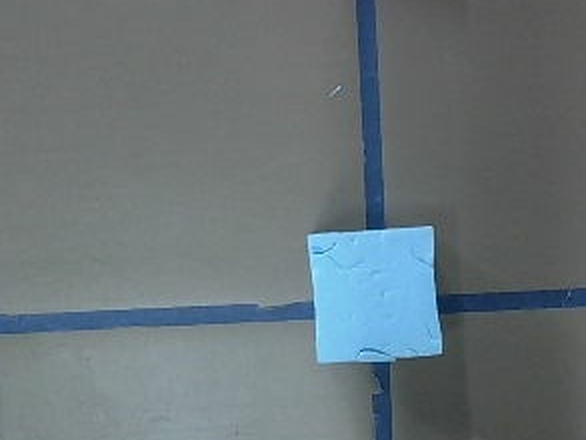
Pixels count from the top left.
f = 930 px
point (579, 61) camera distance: 483 millimeters
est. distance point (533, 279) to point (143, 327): 208 millimeters
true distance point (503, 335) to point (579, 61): 148 millimeters
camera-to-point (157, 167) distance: 494 millimeters
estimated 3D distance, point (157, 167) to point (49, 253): 73 millimeters
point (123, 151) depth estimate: 495 millimeters
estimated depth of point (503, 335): 484 millimeters
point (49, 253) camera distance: 497 millimeters
